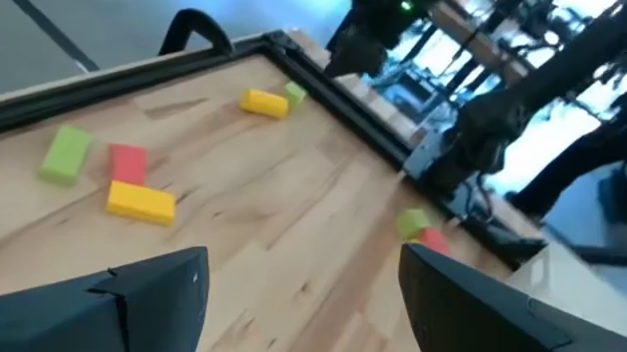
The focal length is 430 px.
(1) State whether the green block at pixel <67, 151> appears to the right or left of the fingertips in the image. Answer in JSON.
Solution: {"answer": "left"}
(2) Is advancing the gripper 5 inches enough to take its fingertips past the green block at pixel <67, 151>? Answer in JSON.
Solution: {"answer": false}
